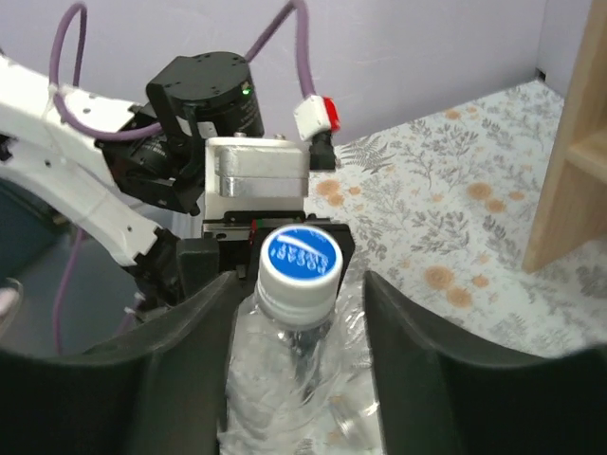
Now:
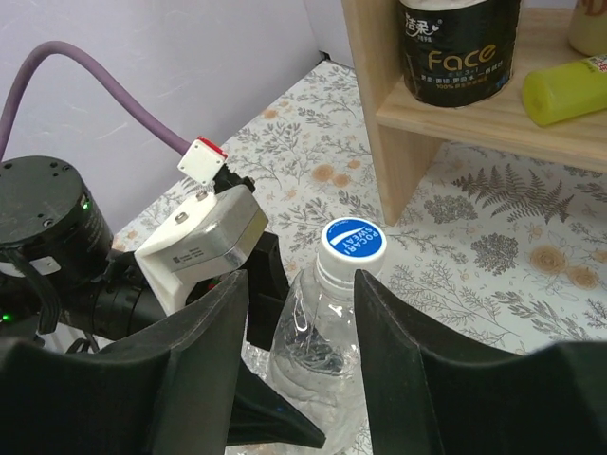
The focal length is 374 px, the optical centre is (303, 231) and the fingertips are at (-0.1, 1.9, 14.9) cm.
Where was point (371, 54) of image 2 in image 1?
[597, 83]
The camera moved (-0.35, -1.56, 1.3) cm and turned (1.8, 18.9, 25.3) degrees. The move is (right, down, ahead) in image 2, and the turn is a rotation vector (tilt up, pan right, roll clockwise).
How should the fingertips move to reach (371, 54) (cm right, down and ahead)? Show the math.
Same point in image 1: (597, 83)
Lens distortion: small
With the camera's turn undone = (597, 83) rotated by (-1.8, -18.9, -25.3) degrees = (365, 47)
Disparity in y = 47 - 54 = -7 px, too small to triangulate
Estimated depth ≈ 33.9 cm
Right of the camera ≈ 6.2 cm
Down from the camera ≈ -16.2 cm
Offset = (right, down, depth) - fingertips = (6.2, -16.2, 33.9) - (-0.1, 1.9, 14.9) = (6.3, -18.1, 19.0) cm
If I closed now, would that point be between the fingertips? no
